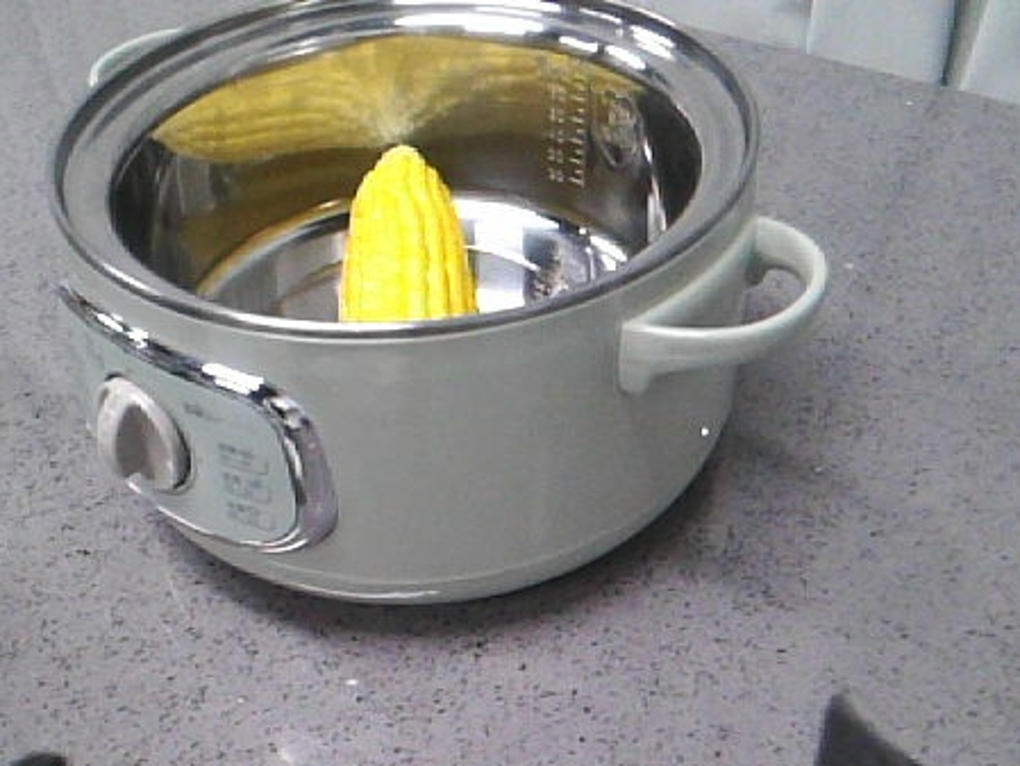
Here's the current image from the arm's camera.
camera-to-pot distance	0.334 meters
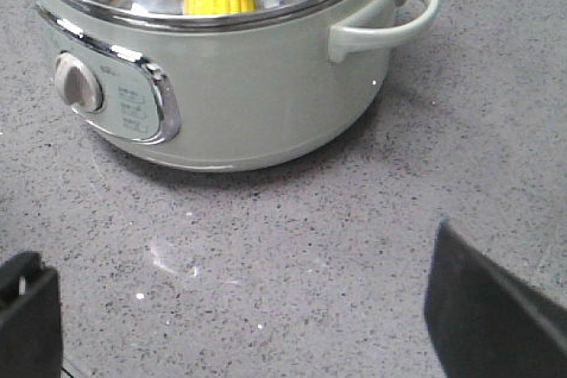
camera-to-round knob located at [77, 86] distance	0.354 meters
